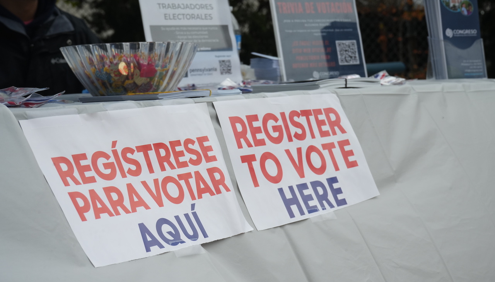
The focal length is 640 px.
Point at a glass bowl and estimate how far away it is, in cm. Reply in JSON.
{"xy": [130, 65], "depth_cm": 126.1}
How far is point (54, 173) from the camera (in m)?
1.04
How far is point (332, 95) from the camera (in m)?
1.39
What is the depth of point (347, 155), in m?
1.35
